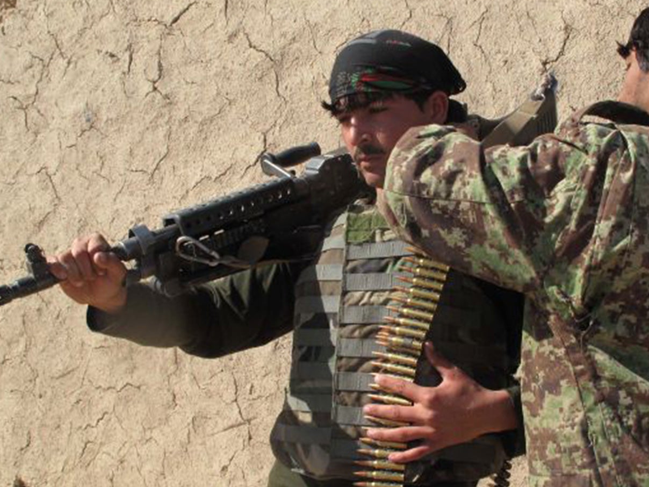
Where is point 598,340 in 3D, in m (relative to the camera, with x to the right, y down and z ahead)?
(0.42, 0.15, 1.57)

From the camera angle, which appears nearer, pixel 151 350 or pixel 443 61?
pixel 443 61

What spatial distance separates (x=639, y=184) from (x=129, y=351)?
10.2 feet

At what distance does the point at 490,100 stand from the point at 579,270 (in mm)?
1912

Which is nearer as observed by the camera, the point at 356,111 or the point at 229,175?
the point at 356,111

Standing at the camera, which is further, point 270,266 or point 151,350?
point 151,350

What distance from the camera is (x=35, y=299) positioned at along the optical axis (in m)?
4.59

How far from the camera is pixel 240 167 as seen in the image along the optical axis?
3.92m

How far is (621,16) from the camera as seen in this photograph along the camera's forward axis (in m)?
3.13

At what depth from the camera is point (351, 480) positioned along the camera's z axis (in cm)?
213

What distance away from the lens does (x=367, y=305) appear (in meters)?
2.12

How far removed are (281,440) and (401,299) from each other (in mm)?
449

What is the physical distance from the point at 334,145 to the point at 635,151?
2.27 metres

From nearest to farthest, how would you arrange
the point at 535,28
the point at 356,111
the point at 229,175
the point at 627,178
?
the point at 627,178 < the point at 356,111 < the point at 535,28 < the point at 229,175

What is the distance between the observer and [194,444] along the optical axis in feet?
13.4

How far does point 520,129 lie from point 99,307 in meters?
0.96

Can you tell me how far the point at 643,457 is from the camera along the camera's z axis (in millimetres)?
1558

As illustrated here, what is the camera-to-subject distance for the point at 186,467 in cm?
410

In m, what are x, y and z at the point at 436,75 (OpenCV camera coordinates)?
(0.24, -0.36, 2.21)

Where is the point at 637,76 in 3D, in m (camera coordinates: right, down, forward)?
(0.53, -0.28, 1.72)

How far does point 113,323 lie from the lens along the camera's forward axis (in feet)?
7.34

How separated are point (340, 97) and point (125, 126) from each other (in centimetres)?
225

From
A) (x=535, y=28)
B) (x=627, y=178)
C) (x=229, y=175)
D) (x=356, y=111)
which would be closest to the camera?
(x=627, y=178)
